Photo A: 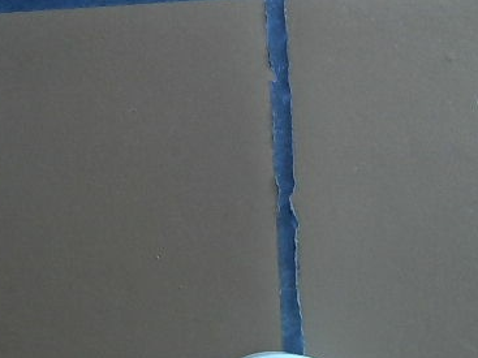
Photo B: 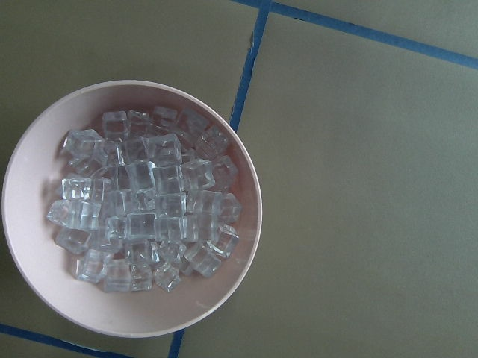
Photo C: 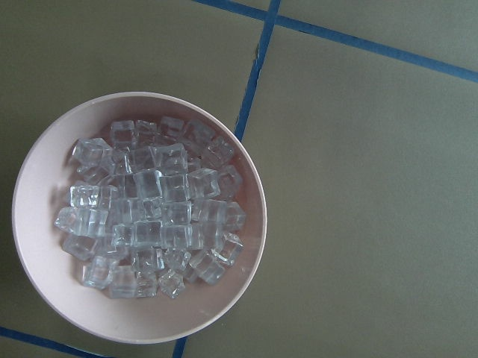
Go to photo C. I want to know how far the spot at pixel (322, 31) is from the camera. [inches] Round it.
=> 14 inches
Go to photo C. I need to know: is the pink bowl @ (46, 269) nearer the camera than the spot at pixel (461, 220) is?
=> Yes
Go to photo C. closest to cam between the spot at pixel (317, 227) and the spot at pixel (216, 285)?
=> The spot at pixel (216, 285)
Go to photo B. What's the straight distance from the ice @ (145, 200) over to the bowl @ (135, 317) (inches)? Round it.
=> 4 inches
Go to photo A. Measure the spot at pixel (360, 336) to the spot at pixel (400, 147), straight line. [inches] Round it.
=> 3 inches
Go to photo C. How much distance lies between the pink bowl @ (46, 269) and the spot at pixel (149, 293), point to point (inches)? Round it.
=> 4 inches
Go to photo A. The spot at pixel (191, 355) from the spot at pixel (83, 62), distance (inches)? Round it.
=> 6 inches
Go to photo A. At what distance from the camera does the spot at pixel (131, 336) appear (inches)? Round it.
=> 11 inches
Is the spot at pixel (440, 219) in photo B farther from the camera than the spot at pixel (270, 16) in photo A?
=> Yes
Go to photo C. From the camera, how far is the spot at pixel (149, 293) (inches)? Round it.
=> 13 inches
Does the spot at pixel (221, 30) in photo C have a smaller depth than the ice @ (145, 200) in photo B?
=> No
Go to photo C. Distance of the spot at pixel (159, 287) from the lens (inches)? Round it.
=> 13 inches
